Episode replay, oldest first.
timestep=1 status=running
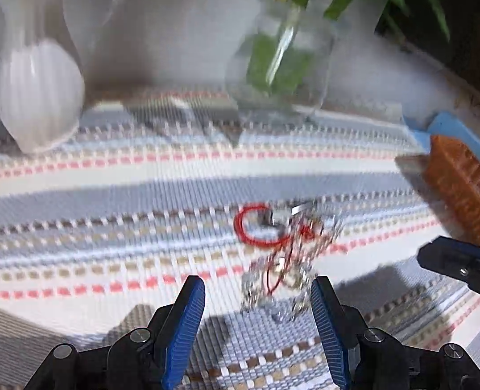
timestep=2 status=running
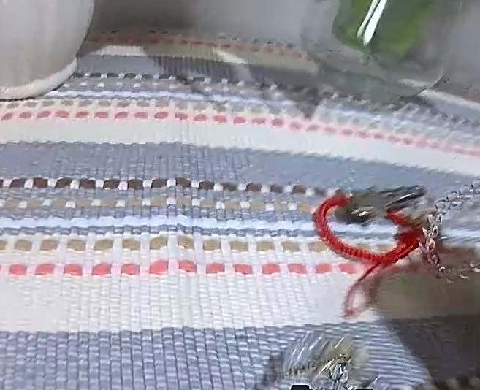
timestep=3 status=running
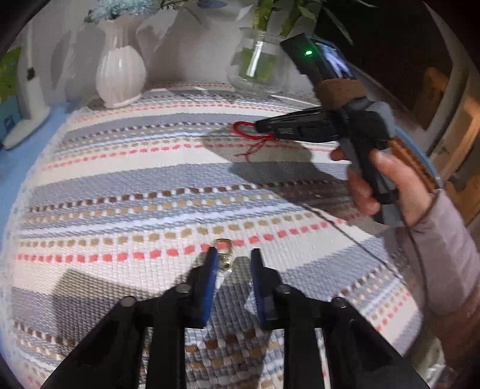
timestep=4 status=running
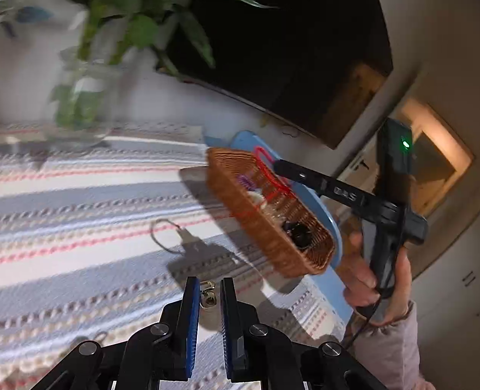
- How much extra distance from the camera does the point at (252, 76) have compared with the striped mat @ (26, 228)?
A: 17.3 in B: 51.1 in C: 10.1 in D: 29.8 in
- C: 10.1 in
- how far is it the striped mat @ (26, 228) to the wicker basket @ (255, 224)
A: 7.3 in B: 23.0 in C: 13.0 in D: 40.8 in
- C: 13.0 in
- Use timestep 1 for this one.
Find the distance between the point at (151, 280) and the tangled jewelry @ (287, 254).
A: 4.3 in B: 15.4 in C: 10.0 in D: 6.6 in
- A: 4.3 in
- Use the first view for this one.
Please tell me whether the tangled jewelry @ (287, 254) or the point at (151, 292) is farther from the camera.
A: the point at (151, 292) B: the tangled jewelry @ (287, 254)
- B: the tangled jewelry @ (287, 254)
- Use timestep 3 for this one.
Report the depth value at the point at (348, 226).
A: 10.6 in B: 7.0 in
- B: 7.0 in
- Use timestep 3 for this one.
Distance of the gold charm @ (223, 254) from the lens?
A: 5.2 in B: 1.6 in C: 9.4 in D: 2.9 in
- A: 5.2 in
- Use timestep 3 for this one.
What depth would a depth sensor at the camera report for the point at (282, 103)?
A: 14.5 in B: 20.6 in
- A: 14.5 in
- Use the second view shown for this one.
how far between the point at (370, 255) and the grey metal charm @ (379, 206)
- 1.2 in
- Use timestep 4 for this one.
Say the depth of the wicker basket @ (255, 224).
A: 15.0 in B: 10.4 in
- A: 15.0 in
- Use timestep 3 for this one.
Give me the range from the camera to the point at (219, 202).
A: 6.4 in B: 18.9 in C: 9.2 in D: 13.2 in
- A: 6.4 in
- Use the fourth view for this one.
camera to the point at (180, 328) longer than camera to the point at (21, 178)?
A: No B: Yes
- A: No
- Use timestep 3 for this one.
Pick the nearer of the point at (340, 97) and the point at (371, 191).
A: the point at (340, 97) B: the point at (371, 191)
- A: the point at (340, 97)
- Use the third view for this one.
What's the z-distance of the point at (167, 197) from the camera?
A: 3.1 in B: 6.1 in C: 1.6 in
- B: 6.1 in
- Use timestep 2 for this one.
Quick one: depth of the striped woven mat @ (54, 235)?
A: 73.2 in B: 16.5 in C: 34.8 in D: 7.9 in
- D: 7.9 in
